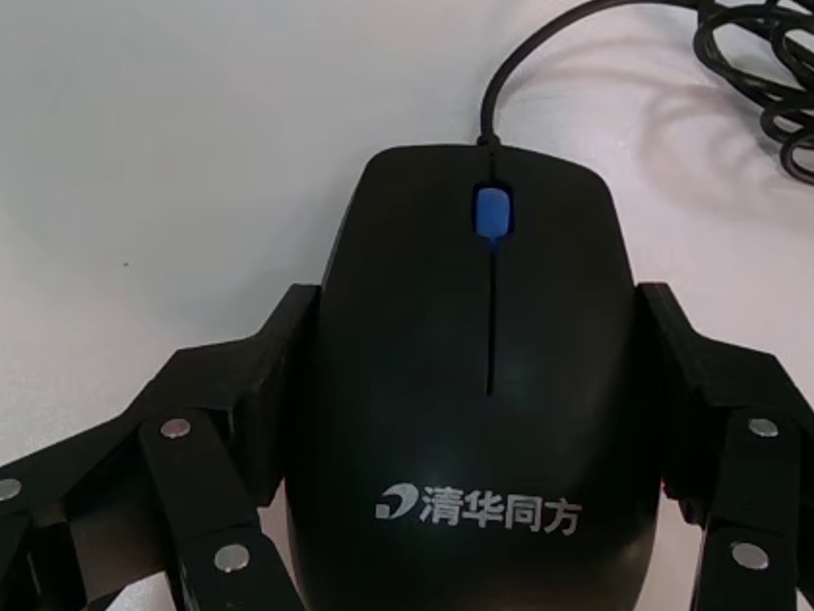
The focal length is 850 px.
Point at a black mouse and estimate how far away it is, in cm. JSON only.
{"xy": [471, 468], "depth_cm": 12.3}
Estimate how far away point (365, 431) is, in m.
0.128
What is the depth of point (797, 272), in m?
0.195
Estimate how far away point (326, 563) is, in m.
0.125
